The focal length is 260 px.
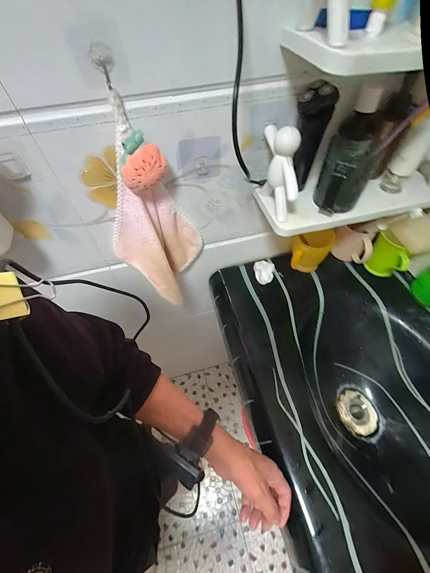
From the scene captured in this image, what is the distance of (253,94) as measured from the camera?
14.45 inches

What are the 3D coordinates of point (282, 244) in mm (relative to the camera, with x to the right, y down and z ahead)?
(171, -106, 643)

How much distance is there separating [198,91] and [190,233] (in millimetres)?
241

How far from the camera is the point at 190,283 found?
0.69 m

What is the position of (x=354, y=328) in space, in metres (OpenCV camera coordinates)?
(0.342, 0.103, 0.624)

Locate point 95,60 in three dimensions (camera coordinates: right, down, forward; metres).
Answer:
(-0.144, -0.272, 0.308)

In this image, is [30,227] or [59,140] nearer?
[59,140]

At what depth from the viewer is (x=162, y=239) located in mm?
525

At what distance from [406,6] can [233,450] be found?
0.61 metres

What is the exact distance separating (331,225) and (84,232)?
44.4 centimetres

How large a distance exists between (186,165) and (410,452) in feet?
2.29

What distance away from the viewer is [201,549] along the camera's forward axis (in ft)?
3.10

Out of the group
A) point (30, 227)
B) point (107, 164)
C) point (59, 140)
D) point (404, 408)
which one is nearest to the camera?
point (59, 140)

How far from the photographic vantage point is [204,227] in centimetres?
55.3

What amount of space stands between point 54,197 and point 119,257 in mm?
163

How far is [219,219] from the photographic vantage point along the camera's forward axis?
21.32 inches

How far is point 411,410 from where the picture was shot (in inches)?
21.44

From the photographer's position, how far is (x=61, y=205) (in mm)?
426

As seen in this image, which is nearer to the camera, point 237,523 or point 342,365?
point 342,365

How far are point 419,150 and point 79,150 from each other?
0.52 m

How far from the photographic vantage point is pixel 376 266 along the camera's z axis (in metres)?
0.61

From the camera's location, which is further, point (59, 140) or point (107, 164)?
point (107, 164)

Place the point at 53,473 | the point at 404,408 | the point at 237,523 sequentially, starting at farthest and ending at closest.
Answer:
the point at 237,523, the point at 404,408, the point at 53,473
